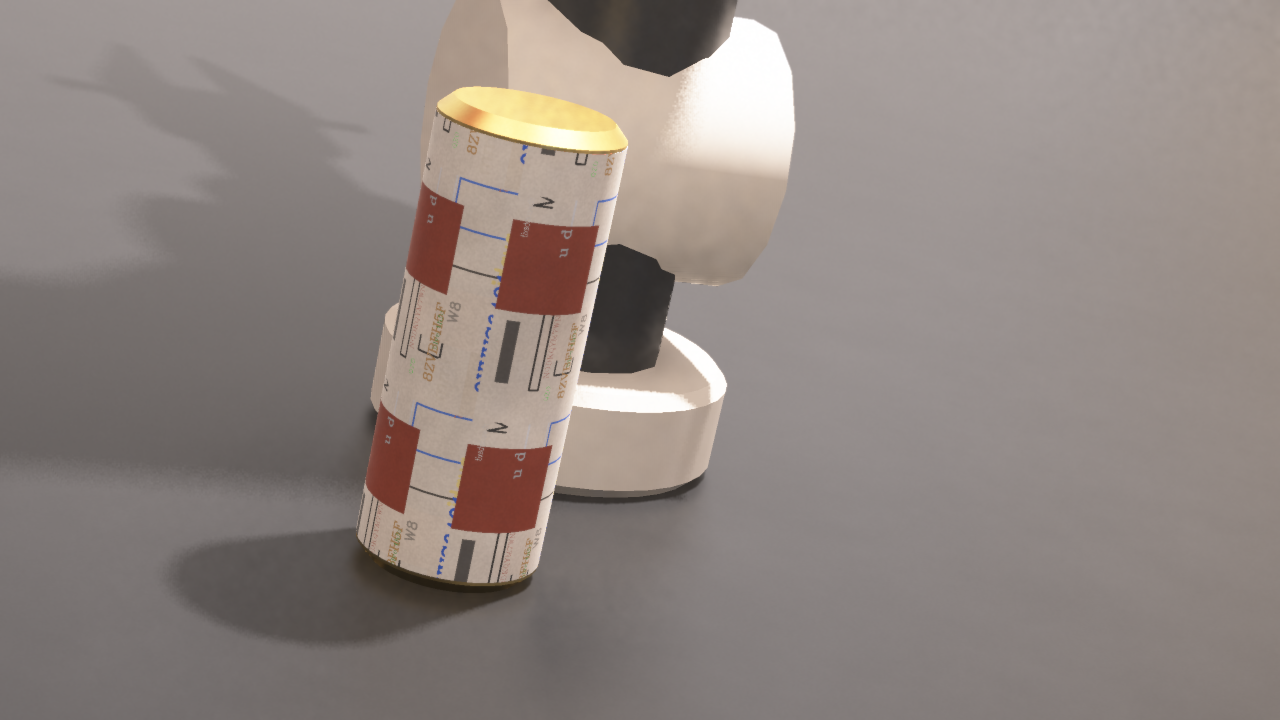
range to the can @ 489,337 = 628 millimeters
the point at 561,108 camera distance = 646 millimeters
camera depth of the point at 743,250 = 759 millimeters
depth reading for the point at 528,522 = 654 millimeters
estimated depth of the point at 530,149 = 614 millimeters
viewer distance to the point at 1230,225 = 1480 millimeters
